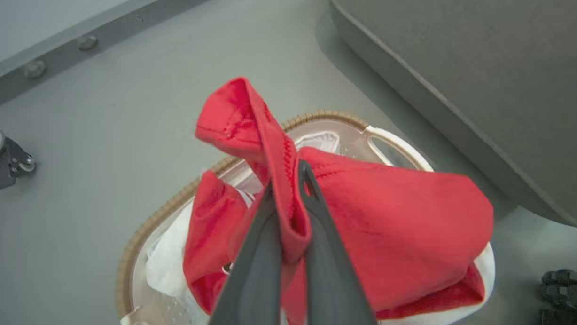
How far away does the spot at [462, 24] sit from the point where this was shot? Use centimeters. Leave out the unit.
24.5
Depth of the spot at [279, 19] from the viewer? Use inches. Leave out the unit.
19.5
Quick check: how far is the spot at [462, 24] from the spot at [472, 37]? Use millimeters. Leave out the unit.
19
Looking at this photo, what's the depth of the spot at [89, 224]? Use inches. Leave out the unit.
13.1
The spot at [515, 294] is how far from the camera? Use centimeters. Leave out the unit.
35.5
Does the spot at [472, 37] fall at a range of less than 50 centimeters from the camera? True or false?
True
